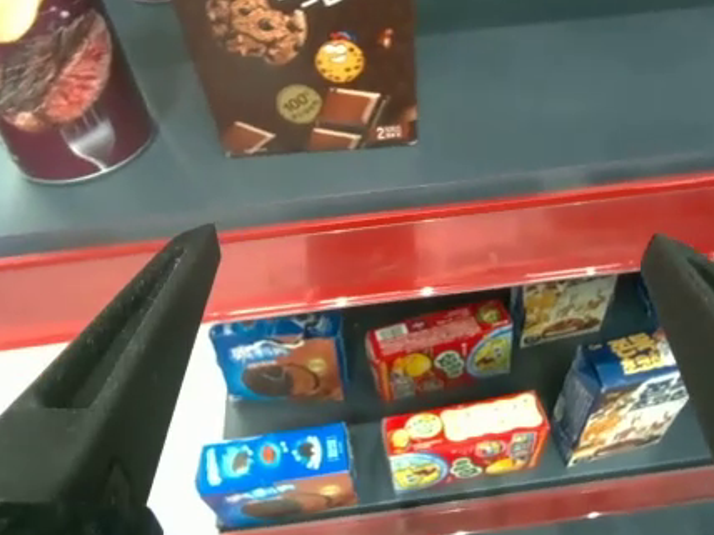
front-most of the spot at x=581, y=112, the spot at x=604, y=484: the spot at x=581, y=112
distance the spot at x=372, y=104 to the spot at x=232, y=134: 0.071 m
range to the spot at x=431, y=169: 0.264 m
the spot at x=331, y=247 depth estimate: 0.251 m
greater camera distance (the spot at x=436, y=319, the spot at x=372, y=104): the spot at x=436, y=319
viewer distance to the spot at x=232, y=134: 0.272 m
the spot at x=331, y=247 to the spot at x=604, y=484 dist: 0.480 m
